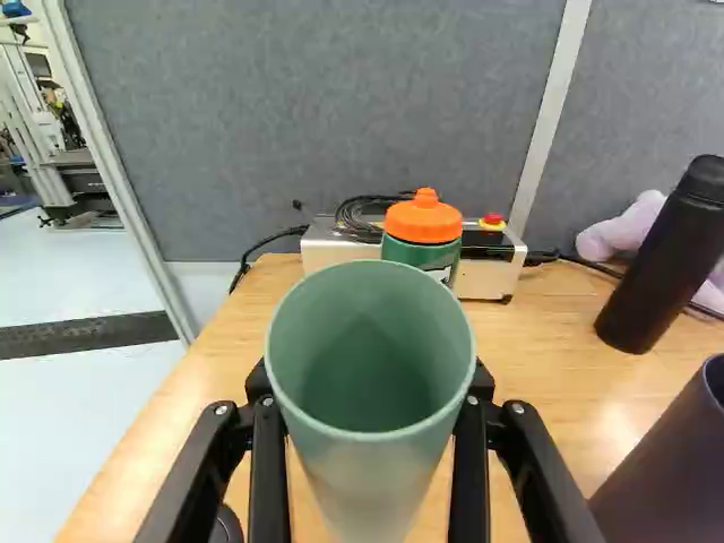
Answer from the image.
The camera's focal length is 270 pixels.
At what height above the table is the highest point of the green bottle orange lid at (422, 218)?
Roughly 21.6 centimetres
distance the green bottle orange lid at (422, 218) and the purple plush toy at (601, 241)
Roughly 55.8 centimetres
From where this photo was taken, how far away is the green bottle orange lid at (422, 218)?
Roughly 22.4 centimetres
